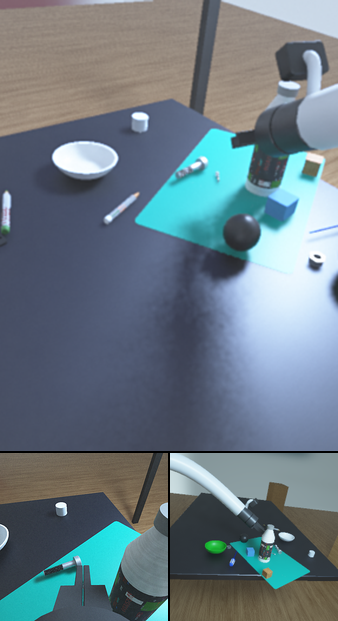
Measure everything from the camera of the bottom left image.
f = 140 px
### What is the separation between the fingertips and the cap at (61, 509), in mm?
Approximately 246 mm.

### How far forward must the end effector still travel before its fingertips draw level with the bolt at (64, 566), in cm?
Looks like 8.6 cm.

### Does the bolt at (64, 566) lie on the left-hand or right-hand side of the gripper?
Left, judging by the image.

